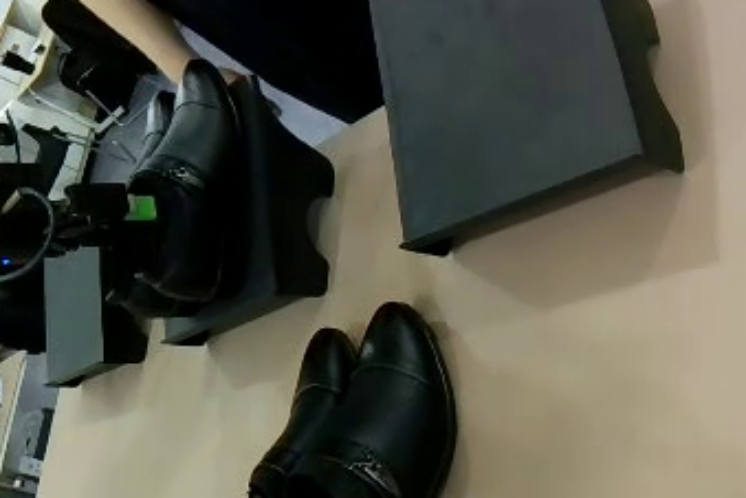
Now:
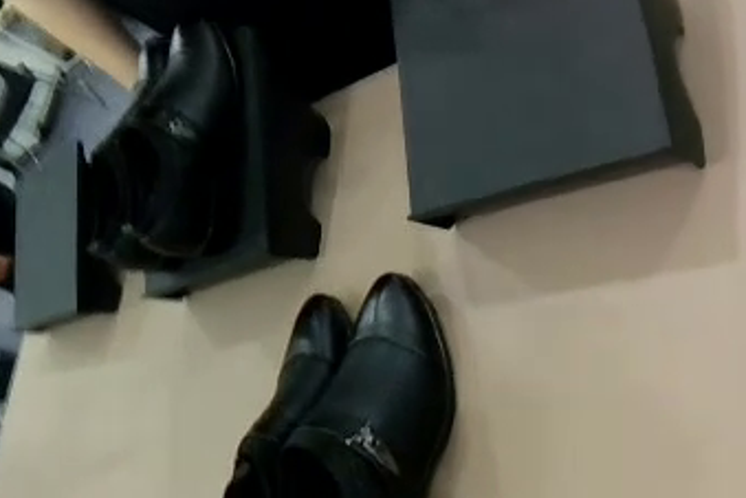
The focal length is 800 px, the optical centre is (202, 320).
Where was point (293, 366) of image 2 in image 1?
[302, 399]
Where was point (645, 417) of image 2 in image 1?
[639, 425]
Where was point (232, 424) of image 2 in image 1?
[251, 462]
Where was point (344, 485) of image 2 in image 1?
out of view
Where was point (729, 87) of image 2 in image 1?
[705, 90]
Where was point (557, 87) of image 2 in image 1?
[533, 106]
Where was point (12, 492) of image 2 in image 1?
out of view
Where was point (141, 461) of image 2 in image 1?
out of view
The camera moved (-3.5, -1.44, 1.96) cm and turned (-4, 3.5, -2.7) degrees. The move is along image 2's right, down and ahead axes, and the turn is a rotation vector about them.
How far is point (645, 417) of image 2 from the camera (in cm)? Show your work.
Same point in image 1: (639, 425)
Lens distortion: too large to triangulate
Estimated depth ≈ 43.8 cm
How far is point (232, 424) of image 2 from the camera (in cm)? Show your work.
Same point in image 1: (251, 462)
Lens distortion: small
With the camera's turn undone = (251, 462) rotated by (4, -3.5, 2.7) degrees = (196, 406)
Parallax in x = 196 − 232 = -36 px
Pixels from centre = 196 − 202 = -6 px
Depth = (focal length × move right − pixels from centre × move ahead) / parallax = (800 × (-3.5) − (-6) × 1.96) / (-36) = (-2800 − (-11.76)) / (-36) = -2788.24 / (-36) = 77.5 cm
